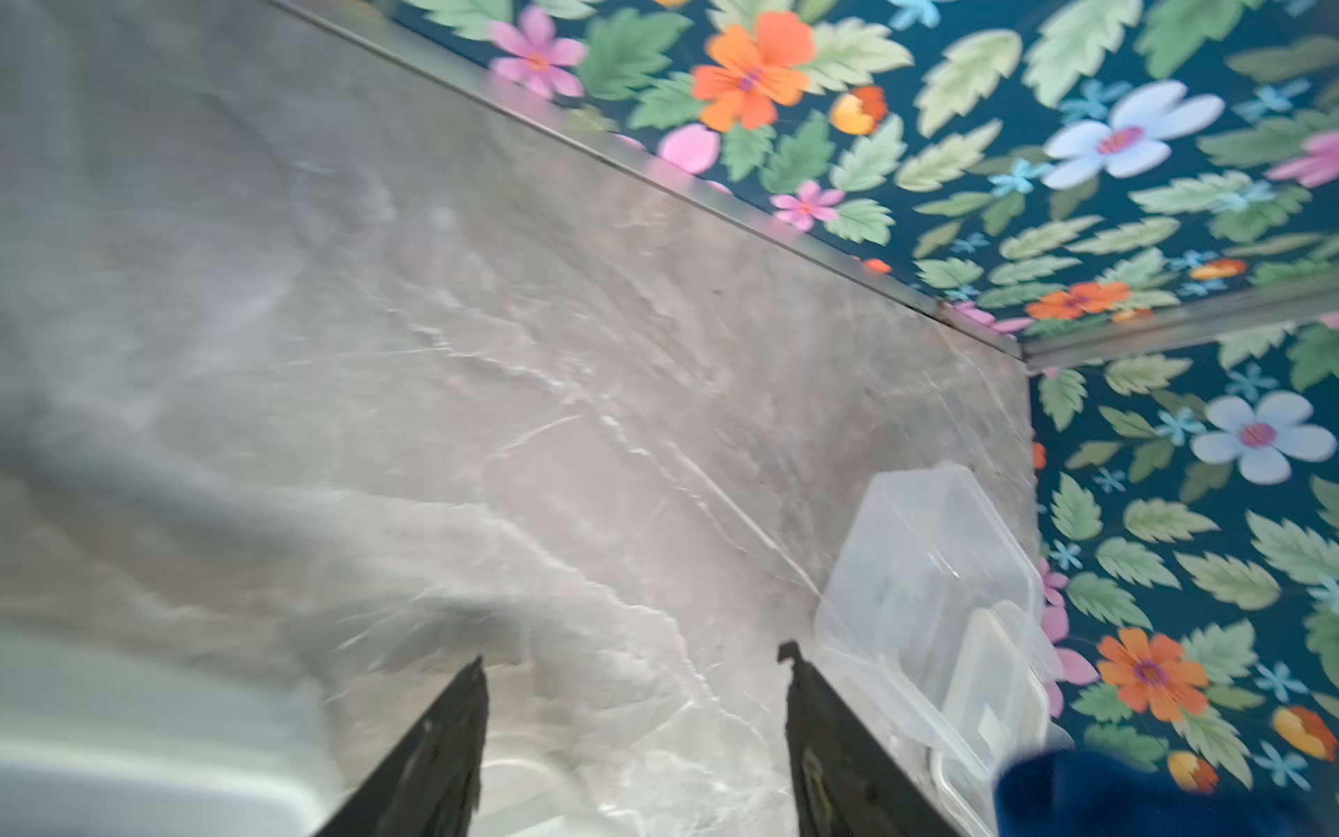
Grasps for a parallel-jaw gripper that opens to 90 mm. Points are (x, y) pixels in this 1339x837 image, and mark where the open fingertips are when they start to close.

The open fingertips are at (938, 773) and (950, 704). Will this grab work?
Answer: No

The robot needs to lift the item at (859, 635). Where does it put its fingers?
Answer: [[900, 748], [926, 690]]

